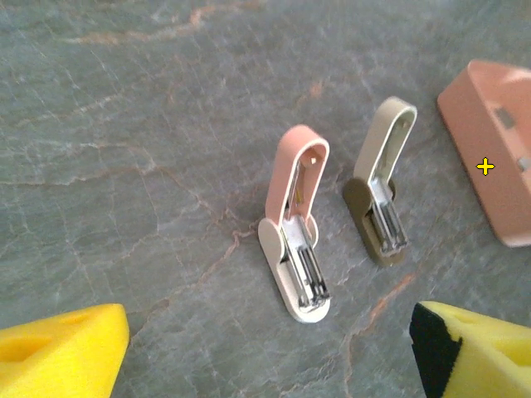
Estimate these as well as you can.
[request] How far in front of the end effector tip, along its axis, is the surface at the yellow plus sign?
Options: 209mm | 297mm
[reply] 209mm
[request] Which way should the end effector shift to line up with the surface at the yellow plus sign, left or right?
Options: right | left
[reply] right
